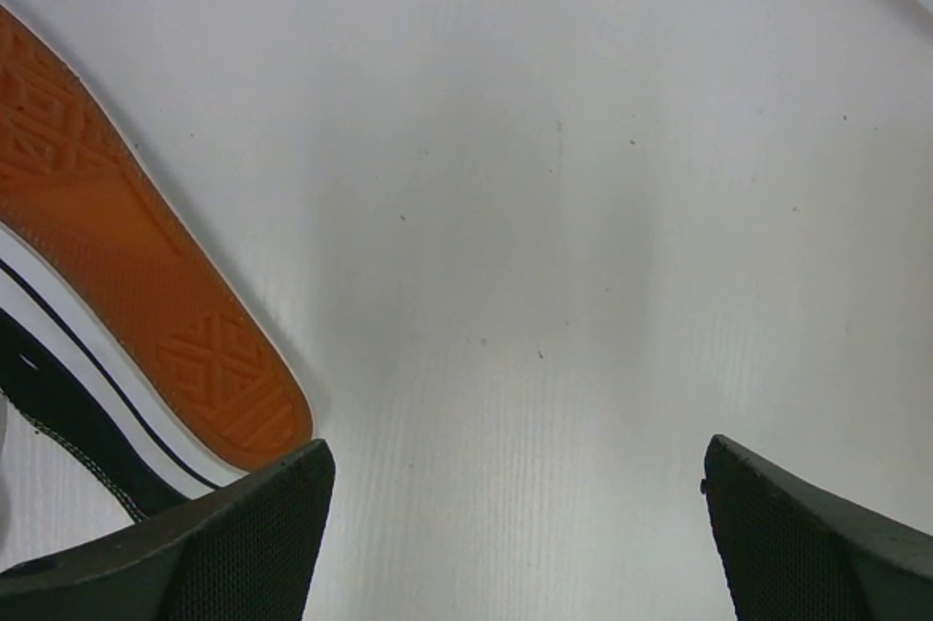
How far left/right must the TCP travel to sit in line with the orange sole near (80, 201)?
Left: 14.7 cm.
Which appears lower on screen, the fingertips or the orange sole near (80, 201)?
The fingertips.
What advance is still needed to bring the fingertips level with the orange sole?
9.8 cm.
